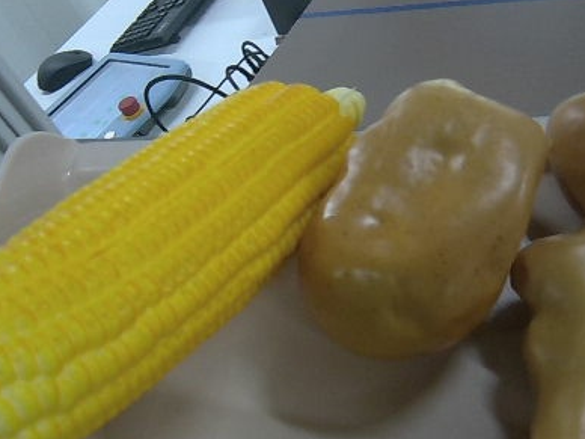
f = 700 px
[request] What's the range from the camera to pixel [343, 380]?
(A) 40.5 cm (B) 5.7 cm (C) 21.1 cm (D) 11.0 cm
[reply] C
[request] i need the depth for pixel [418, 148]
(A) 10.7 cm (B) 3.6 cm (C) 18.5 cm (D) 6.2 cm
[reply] C
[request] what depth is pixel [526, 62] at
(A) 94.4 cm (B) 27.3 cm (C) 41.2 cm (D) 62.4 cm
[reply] D
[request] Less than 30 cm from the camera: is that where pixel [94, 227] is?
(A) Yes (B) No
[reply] A
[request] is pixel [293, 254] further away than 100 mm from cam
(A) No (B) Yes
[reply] B
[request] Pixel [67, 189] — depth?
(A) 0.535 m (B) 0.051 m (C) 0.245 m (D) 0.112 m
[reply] C
